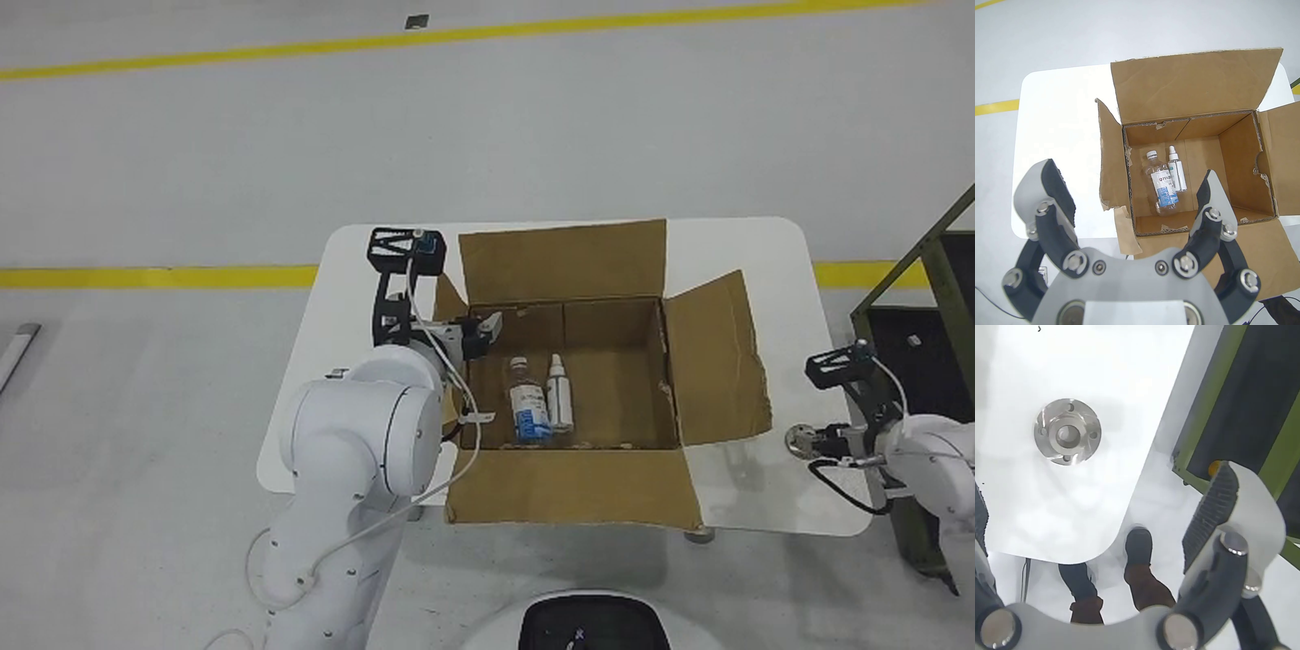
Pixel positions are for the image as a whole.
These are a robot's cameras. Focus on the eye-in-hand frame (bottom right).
- greater camera distance (the spot at (1202, 338), the spot at (991, 508)): The spot at (1202, 338)
- the spot at (1101, 379) camera range: 192 millimeters
- distant one of the spot at (1252, 374), the round metal flange located at (1068, 437): The spot at (1252, 374)
